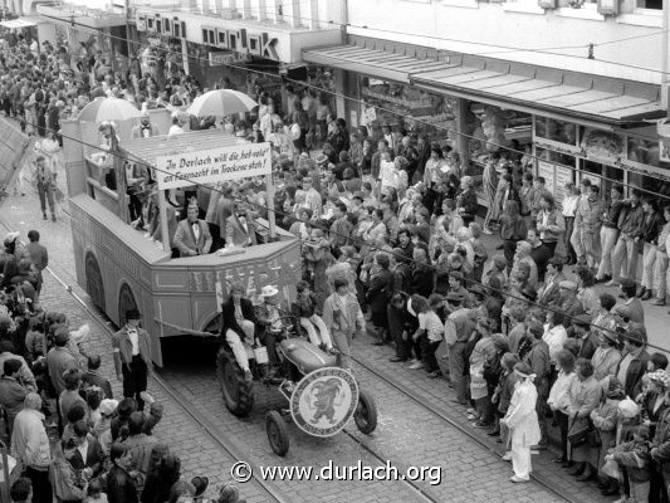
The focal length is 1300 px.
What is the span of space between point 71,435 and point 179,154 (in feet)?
15.6

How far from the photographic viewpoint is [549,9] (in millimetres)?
22050

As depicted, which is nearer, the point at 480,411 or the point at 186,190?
the point at 480,411

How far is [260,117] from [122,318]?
580 inches

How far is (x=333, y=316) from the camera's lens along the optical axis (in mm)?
15992

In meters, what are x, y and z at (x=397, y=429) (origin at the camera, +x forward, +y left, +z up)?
(15.08, -0.73, -2.07)

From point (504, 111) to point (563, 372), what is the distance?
436 inches

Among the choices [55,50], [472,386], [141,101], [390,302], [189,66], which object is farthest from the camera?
[55,50]

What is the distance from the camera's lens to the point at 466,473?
45.3 ft

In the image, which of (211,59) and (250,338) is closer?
(250,338)

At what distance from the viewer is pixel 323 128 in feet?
101

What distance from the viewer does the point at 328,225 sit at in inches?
794

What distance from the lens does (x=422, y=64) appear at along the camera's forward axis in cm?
2578

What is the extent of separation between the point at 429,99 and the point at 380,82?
238 centimetres

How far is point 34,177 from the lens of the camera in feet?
89.9

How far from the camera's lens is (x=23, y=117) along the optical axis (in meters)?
38.1

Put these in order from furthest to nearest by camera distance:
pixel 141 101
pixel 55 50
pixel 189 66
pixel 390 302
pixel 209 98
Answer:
pixel 55 50 > pixel 189 66 > pixel 141 101 > pixel 209 98 > pixel 390 302

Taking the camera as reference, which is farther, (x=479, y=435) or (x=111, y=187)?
(x=111, y=187)

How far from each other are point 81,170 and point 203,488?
10.1 m

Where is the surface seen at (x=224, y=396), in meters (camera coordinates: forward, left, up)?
(15.70, 1.34, -1.76)

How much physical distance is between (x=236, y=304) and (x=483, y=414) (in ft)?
10.2

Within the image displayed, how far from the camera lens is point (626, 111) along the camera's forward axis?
1917 cm

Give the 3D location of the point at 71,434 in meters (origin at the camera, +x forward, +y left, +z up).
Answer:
(12.55, 2.55, -1.77)
